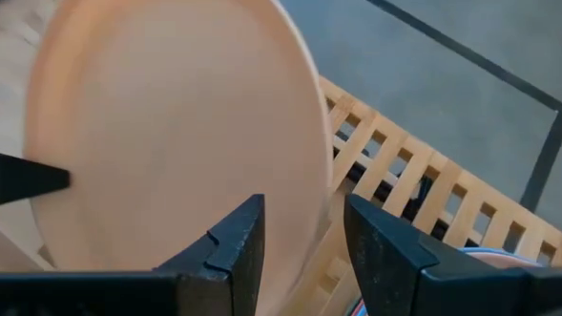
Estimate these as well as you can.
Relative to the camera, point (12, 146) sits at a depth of 408 mm.
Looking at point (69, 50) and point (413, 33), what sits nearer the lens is point (69, 50).
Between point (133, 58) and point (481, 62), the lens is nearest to point (133, 58).
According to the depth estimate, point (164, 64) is 152 mm from the camera.
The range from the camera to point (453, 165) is 271 mm.
